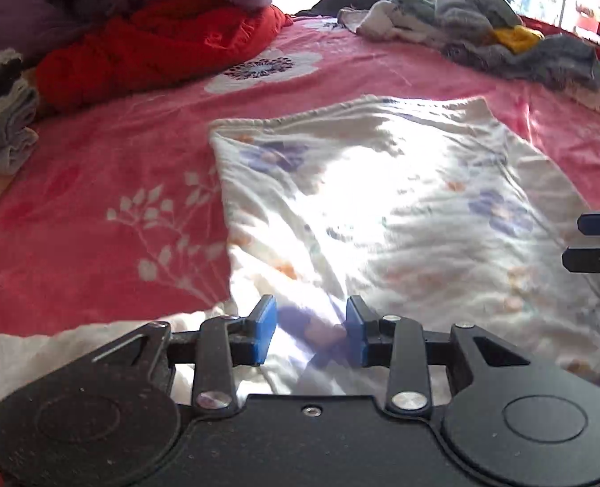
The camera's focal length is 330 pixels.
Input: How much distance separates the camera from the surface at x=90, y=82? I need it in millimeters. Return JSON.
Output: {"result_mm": 400}
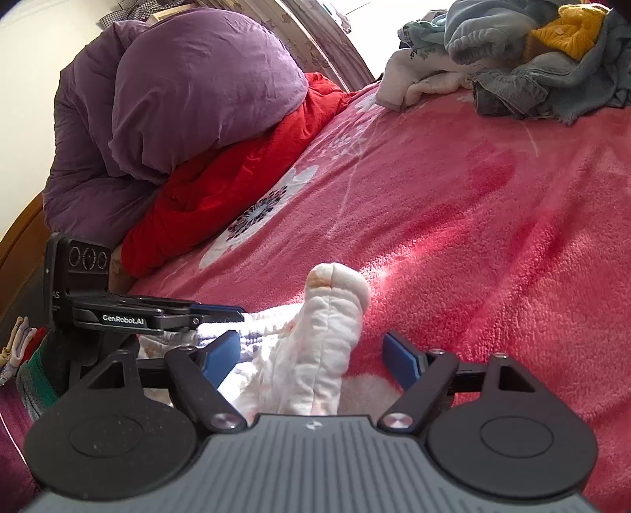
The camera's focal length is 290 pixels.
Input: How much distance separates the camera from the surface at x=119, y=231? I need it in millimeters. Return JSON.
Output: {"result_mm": 627}
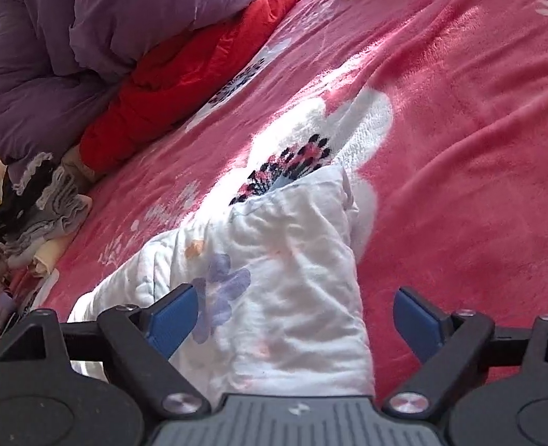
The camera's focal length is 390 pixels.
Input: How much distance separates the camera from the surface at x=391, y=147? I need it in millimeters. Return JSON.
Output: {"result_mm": 256}
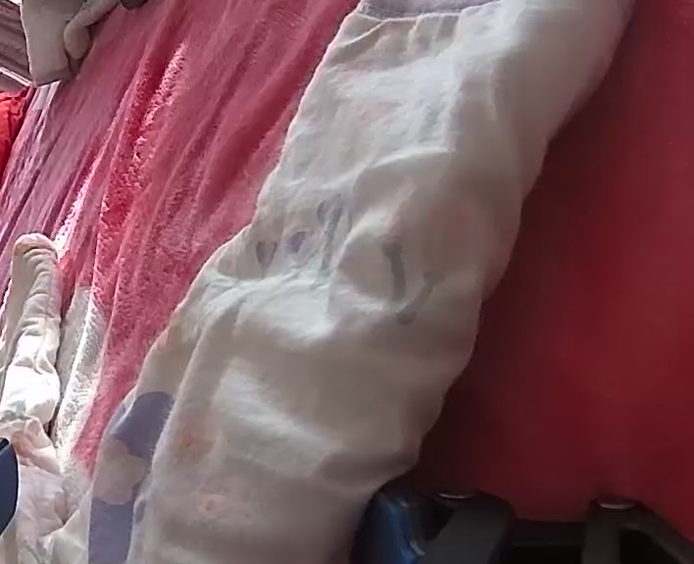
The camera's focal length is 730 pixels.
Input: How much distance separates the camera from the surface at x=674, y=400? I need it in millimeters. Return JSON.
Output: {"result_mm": 103}
